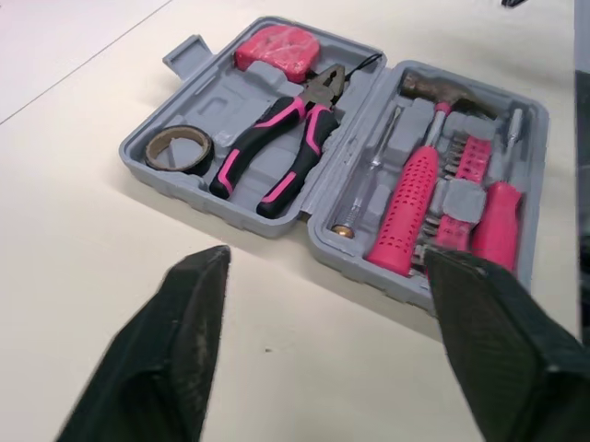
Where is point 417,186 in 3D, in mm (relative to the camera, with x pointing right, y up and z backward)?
(73, 22, -220)

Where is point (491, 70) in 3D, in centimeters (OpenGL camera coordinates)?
(18.2, 14.3, -33.7)

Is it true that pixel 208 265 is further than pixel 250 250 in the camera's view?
No

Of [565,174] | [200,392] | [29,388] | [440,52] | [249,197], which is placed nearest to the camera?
[200,392]

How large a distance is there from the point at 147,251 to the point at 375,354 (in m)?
0.14

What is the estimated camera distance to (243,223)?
0.677 ft

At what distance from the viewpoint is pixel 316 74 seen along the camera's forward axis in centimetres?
29.0

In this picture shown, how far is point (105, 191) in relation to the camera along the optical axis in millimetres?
227

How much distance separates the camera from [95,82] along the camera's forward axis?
28.7 centimetres

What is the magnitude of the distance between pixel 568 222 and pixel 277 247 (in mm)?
197

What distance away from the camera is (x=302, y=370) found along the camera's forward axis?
17.6 centimetres

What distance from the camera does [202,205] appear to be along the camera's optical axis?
21.3cm

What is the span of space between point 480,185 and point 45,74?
34.1 centimetres

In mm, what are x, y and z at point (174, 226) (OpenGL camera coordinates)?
(-73, -2, -216)

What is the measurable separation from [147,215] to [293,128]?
0.378 ft

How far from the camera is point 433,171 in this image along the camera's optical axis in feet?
0.76

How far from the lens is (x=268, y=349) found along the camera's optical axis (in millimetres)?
180

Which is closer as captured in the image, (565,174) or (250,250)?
(250,250)

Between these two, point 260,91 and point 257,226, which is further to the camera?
point 260,91

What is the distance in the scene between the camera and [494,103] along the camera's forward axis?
280 mm

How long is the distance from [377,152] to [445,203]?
5.6 centimetres

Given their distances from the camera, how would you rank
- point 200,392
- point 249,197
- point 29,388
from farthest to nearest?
point 249,197 > point 29,388 > point 200,392

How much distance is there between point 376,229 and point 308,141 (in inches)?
2.83
